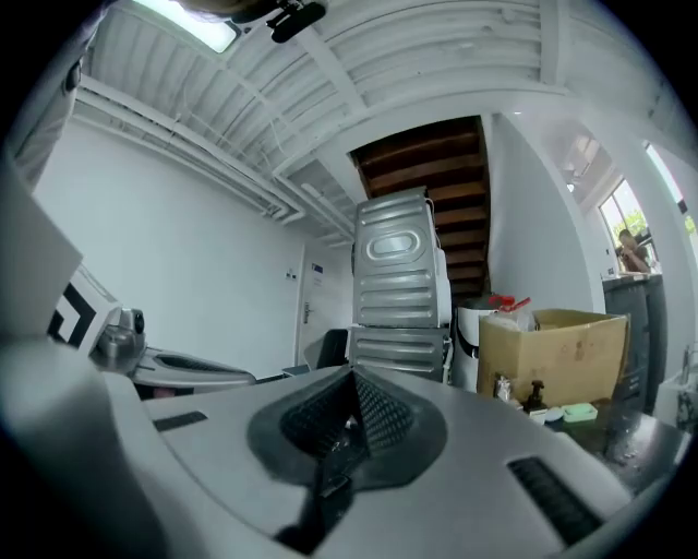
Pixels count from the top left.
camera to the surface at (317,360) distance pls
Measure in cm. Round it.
110 cm.
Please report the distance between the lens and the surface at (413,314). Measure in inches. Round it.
31 in.
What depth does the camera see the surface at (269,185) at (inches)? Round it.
61 in.
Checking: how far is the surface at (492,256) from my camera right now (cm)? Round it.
168 cm.
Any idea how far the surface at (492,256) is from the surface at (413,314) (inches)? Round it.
70 in.
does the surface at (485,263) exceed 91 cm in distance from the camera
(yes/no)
Yes.
